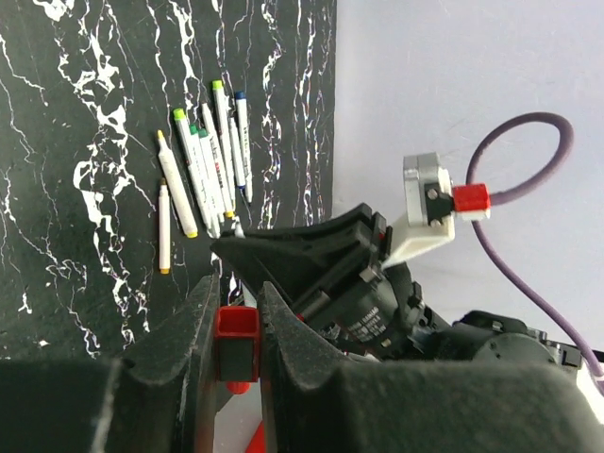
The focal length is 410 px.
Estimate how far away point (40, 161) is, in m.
0.27
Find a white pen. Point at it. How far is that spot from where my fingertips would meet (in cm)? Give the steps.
Where the fingertips would meet: pixel (238, 282), depth ≈ 14.9 cm
White pen: pixel (166, 155), depth ≈ 35.7 cm
Forward = object depth - fingertip depth = 35.7 - 14.9 = 20.8 cm
Right of the fingertips ≈ -6.5 cm
Down from the fingertips ≈ -8.4 cm
Distance = √(forward² + right² + down²) = √(20.8² + (-6.5)² + (-8.4)²) = 23.4 cm
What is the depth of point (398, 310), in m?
0.29
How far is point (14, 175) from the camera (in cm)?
25.4
